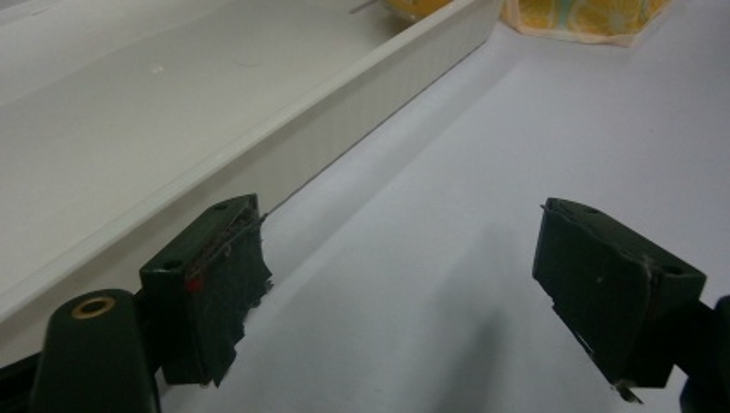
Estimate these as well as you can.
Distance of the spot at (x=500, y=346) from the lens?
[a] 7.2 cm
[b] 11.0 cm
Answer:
[b]
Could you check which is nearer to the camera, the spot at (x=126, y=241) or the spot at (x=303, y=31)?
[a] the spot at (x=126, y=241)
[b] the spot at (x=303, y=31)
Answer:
[a]
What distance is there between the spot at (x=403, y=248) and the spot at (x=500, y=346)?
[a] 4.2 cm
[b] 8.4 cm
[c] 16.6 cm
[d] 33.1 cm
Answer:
[a]
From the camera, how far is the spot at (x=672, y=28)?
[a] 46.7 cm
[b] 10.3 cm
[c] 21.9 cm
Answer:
[c]
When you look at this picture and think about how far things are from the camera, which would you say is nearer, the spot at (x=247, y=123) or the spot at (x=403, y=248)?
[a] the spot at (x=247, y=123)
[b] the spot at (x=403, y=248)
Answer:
[b]
